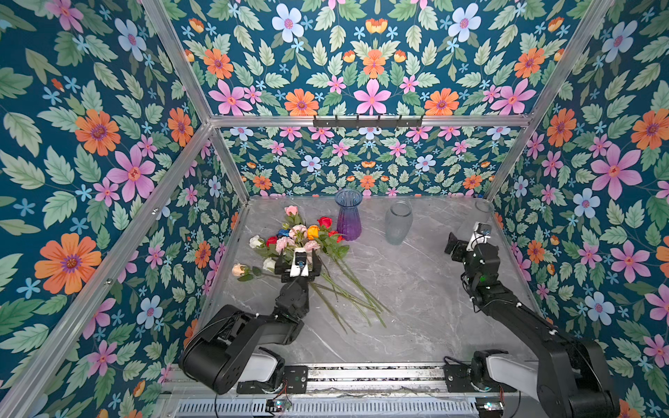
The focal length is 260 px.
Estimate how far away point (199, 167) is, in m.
0.923
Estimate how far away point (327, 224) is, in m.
1.033
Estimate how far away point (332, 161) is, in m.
1.108
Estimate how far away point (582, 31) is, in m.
0.727
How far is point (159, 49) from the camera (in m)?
0.732
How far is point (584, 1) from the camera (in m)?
0.699
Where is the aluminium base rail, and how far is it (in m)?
(369, 391), 0.734 m
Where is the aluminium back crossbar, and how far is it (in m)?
(370, 122), 0.943 m
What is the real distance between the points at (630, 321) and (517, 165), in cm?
64.1
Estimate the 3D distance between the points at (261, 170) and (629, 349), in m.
1.323
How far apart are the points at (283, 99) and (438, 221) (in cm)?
79.3
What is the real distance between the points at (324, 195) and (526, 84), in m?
0.884
